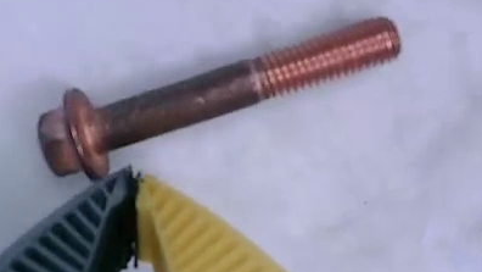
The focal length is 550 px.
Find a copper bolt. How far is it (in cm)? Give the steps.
Pixel: (211, 93)
Opposite edges: (41, 144), (369, 66)
Apparent size = √((369 − 41)² + (144 − 66)²) = 337 px
Real size ≈ 7.2 cm
Depth = focal length × real size / apparent size = 550 × 7.2 / 337 = 11.8 cm
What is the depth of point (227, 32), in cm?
11.8
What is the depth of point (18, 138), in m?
0.129
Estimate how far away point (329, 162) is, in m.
0.126
